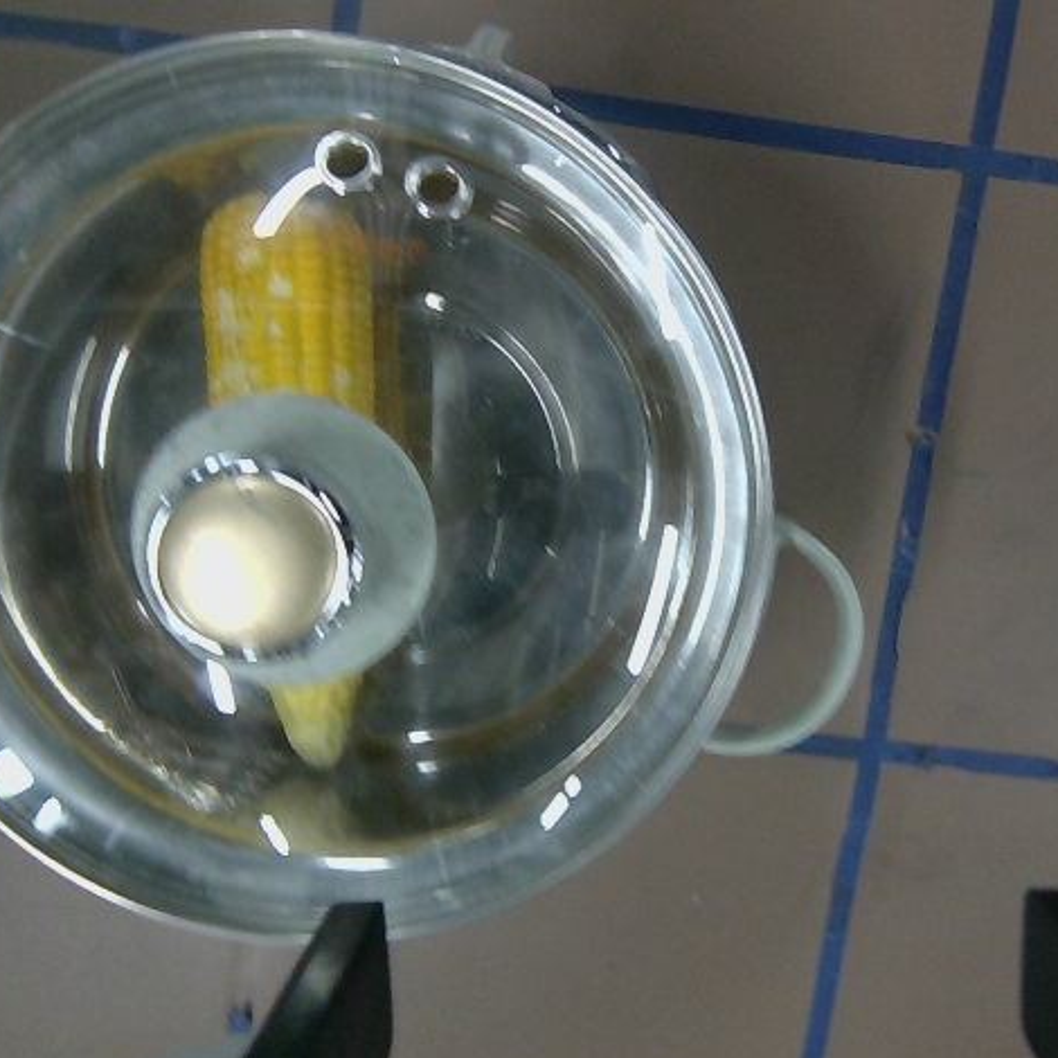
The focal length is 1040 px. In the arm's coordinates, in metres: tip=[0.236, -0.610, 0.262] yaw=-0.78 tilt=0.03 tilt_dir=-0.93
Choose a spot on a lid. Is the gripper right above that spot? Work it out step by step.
Lid: at (334, 489)
Spot straight below the gripper: (650, 697)
Gap right in the picture ≈ -0.072 m
Gap up in the picture ≈ 0.064 m
Picture right, in the arm's axes = (cos(yaw), sin(yaw)) = (cos(-0.78), sin(-0.78)) = (0.711, -0.703)
Picture up, in the arm's axes = (-sin(yaw), cos(yaw)) = (0.703, 0.711)
Move = gap right × picture right + gap up × picture up = -0.072 × (0.711, -0.703) + 0.064 × (0.703, 0.711) = (-0.006, 0.096) m
Target = tip + move = (0.236, -0.610) + (-0.006, 0.096) = (0.230, -0.514) m
Distance to move = √((-0.006)² + 0.096²) = 0.096 m
Lined up (within 0.02 m)? 0.096 ≥ 0.02, so no
